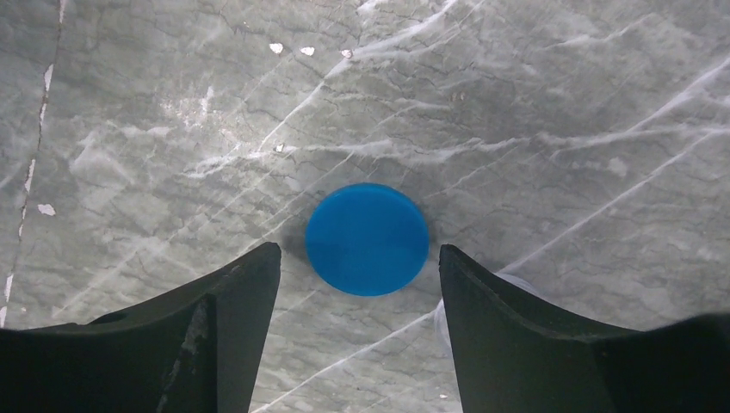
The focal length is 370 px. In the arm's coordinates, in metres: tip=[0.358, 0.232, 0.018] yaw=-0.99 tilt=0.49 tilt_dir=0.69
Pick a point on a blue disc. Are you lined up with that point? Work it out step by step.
Blue disc: pixel (366, 237)
Where the gripper would land: (358, 247)
Offset right in the image: about 0.003 m
Offset up in the image: about 0.005 m
Image right, in the arm's axes = (cos(yaw), sin(yaw)) = (cos(-0.99), sin(-0.99)) = (0.549, -0.836)
Image up, in the arm's axes = (-sin(yaw), cos(yaw)) = (0.836, 0.549)
Move = offset right * image right + offset up * image up = 0.003 * (0.549, -0.836) + 0.005 * (0.836, 0.549) = (0.006, 0.000) m
Goal = tip + move = (0.358, 0.232) + (0.006, 0.000) = (0.364, 0.232) m
Distance to move = sqrt(0.006^2 + 0.000^2) = 0.006 m
Lined up (within 0.02 m)? 0.006 < 0.02, so yes
